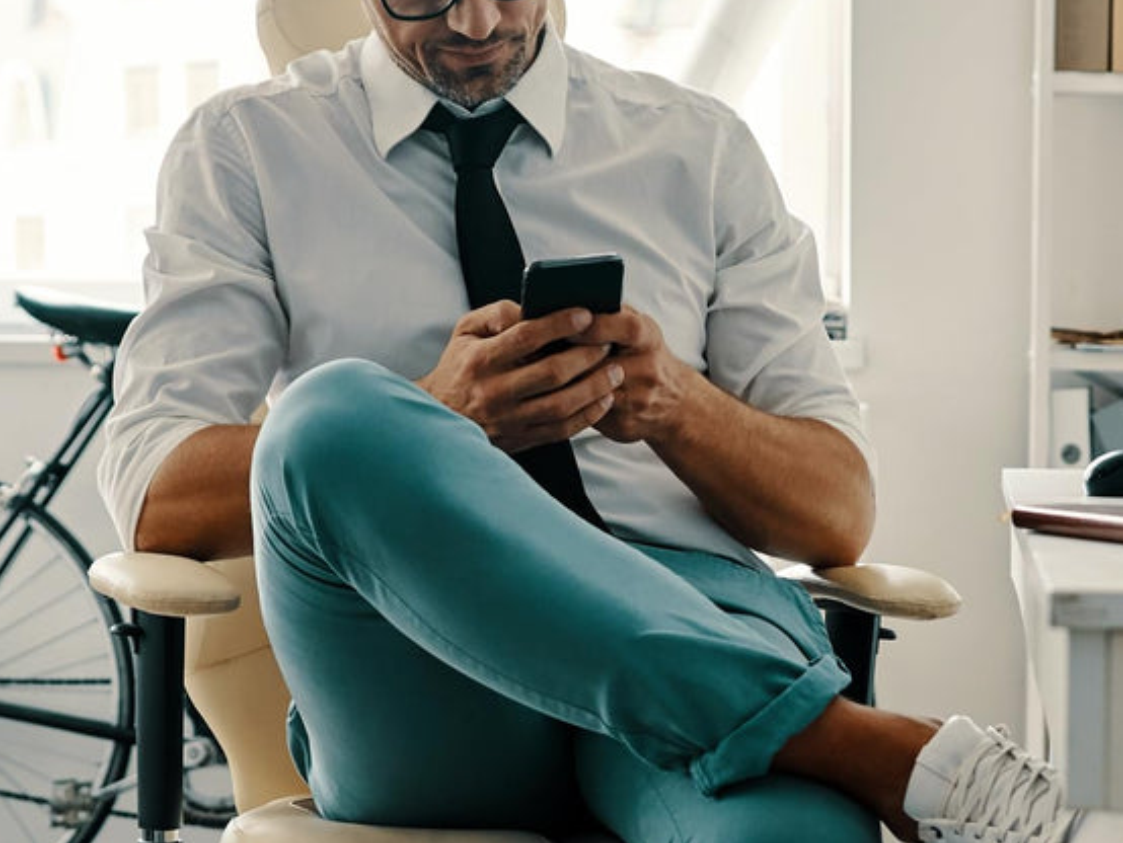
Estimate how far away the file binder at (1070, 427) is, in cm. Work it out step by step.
Endpoints: (1070, 386), (1071, 467)
Physical size ≈ 10.9 cm
Size in the image = √((1071 − 1070)² + (467 − 386)²) = 81 px
Focal length ≈ 2470 px
Depth = focal length × physical size / size in the image = 2470 × 10.9 / 81 = 332.4 cm
